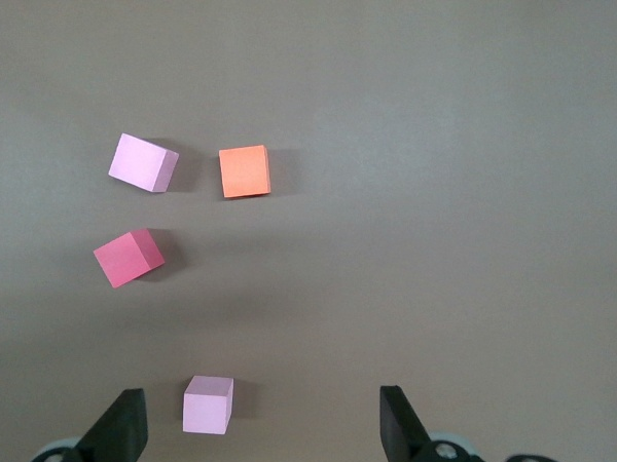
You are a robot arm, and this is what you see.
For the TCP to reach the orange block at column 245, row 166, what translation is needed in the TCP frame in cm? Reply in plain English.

4.4 cm to the left, 12.4 cm up and 37.3 cm forward to reach the orange block at column 245, row 166.

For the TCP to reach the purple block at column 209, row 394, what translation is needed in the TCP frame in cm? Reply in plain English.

10.2 cm to the left, 19.8 cm down and 38.8 cm forward to reach the purple block at column 209, row 394.

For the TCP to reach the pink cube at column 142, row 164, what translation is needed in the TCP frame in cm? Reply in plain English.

18.0 cm to the left, 12.7 cm up and 37.8 cm forward to reach the pink cube at column 142, row 164.

